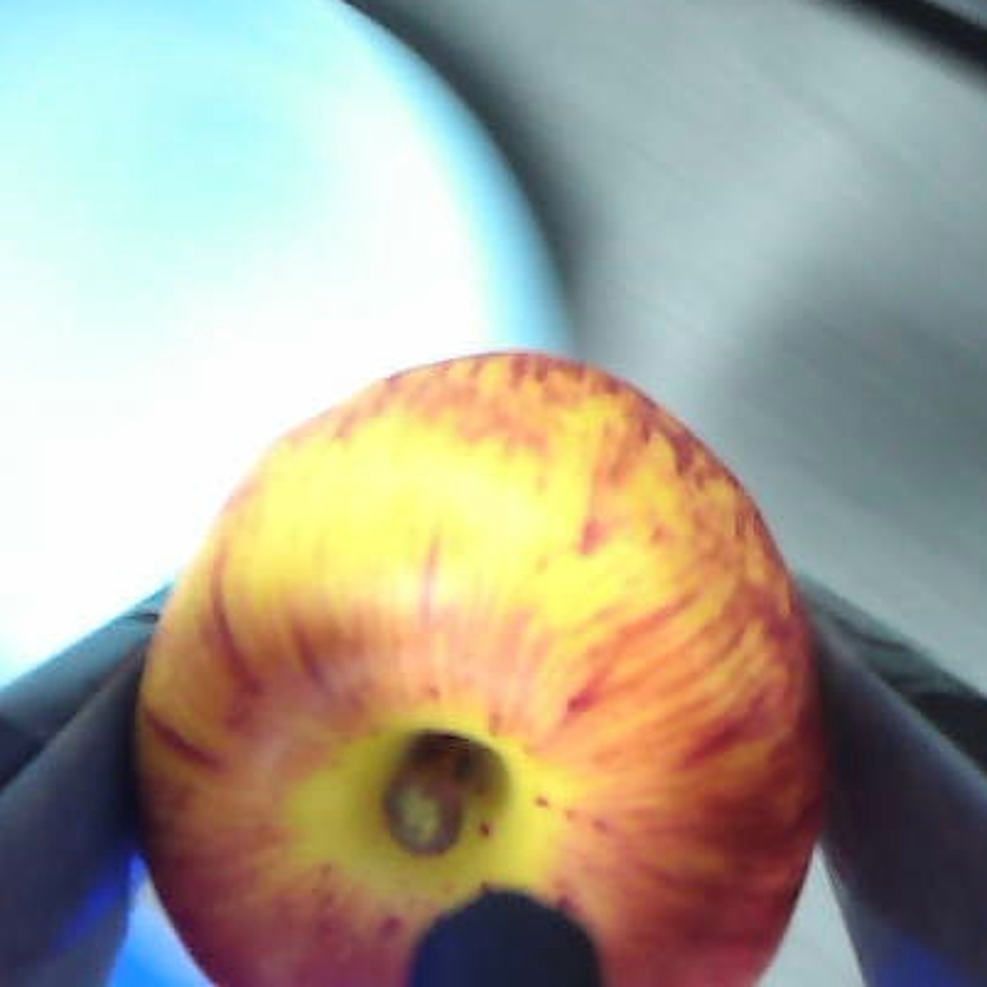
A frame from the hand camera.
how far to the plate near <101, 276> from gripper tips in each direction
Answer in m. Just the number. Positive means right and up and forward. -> (-0.092, +0.003, +0.143)
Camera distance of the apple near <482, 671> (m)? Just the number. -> 0.089
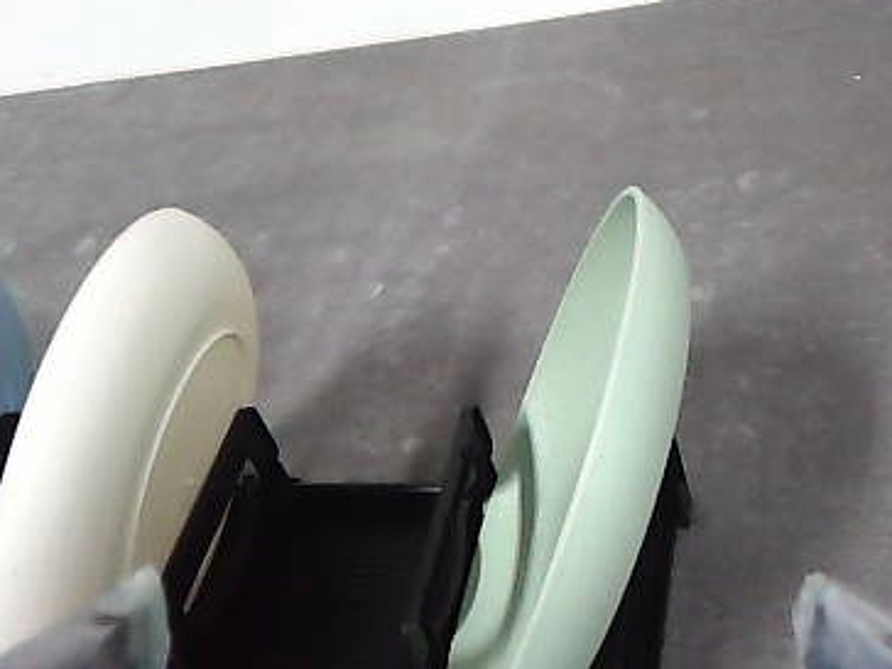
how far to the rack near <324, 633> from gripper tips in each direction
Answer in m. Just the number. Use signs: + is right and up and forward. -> (-0.068, -0.189, +0.282)
